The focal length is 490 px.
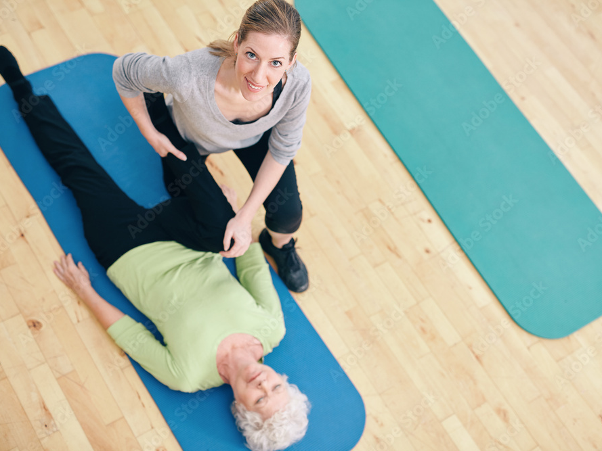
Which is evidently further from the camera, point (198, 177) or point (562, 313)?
point (562, 313)

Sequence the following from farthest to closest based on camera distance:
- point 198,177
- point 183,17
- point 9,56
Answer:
point 183,17 > point 9,56 > point 198,177

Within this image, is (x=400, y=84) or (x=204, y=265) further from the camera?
(x=400, y=84)

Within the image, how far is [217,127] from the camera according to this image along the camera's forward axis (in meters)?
1.78

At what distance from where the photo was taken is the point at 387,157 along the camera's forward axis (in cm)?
260

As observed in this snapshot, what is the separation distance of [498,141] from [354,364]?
145 cm

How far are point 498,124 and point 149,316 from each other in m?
2.07

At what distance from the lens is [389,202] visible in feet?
8.30

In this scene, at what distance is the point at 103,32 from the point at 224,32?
0.62m

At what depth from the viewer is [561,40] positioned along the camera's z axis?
295 centimetres

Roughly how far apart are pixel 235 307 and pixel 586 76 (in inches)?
97.5

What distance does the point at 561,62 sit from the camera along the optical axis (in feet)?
9.52

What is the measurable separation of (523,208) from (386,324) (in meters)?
0.98

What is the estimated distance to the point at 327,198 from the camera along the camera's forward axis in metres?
2.50

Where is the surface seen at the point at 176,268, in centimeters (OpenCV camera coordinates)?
(-52, 18, 206)

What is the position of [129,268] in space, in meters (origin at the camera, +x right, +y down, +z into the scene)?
(-0.71, 0.18, 2.06)

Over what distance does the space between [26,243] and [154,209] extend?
2.02 feet

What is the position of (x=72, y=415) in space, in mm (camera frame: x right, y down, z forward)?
(-931, 775, 2031)

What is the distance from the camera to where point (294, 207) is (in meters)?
2.08

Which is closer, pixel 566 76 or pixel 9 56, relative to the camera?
pixel 9 56

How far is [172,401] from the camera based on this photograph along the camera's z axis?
2.06 meters

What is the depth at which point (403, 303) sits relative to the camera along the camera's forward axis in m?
2.37

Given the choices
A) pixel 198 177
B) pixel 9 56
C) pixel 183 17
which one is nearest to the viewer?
pixel 198 177
